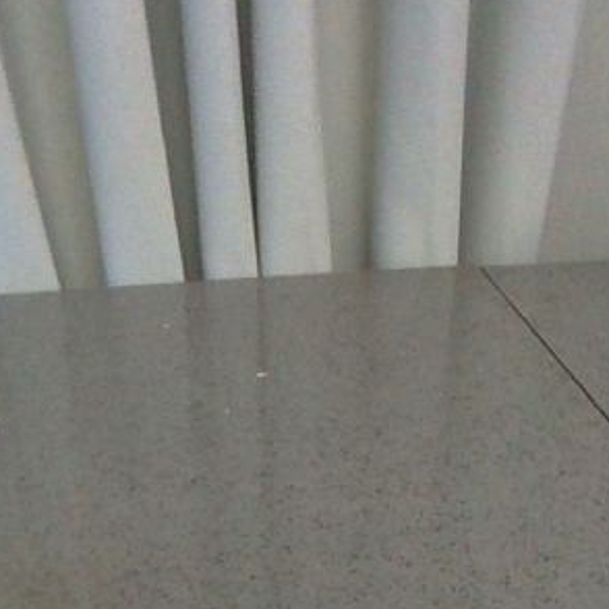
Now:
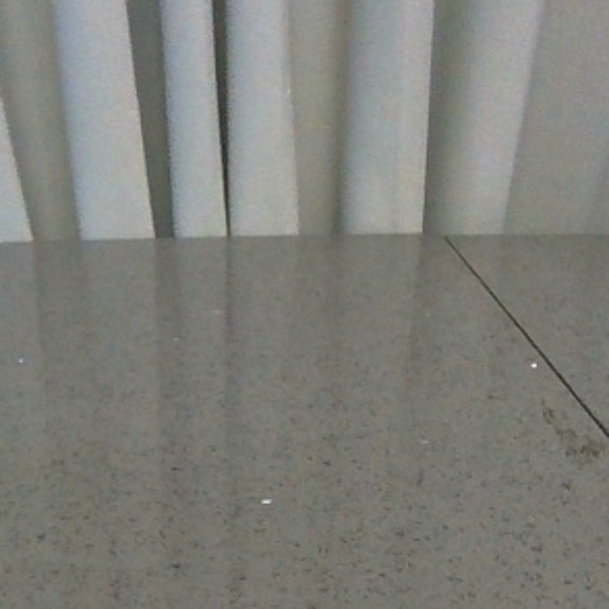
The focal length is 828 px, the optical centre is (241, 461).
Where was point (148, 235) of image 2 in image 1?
[177, 278]
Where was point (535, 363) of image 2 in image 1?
[600, 427]
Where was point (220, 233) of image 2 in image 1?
[252, 273]
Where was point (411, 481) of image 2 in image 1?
[497, 584]
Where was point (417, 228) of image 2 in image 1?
[452, 260]
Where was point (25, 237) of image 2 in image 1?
[52, 285]
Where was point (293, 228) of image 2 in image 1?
[325, 265]
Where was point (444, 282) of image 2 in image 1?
[490, 327]
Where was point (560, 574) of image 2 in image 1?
out of view
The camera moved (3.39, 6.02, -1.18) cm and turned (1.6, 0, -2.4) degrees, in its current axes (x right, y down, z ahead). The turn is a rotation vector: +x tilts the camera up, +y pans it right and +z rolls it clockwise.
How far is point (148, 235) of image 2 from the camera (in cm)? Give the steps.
In image 1: (177, 278)
Lens distortion: small
Without the rotation = (177, 278) rotated by (-1.6, 0, 2.4) degrees = (185, 300)
Parallax in y = 300 - 235 = 65 px
Pixels from centre = 300 - 461 = -161 px
Depth = (focal length * move down - pixels from centre * move ahead) / parallax = (828 * 6.02 - (-161) * (-1.18)) / 65 = (4984.56 - 189.98) / 65 = 4794.58 / 65 = 73.8 cm
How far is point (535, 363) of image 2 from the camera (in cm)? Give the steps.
In image 1: (600, 427)
Lens distortion: small
Without the rotation = (600, 427) rotated by (-1.6, 0, 2.4) degrees = (600, 465)
Parallax in y = 465 - 363 = 102 px
Pixels from centre = 465 - 461 = 4 px
Depth = (focal length * move down - pixels from centre * move ahead) / parallax = (828 * 6.02 - 4 * (-1.18)) / 102 = (4984.56 - (-4.72)) / 102 = 4989.28 / 102 = 48.9 cm
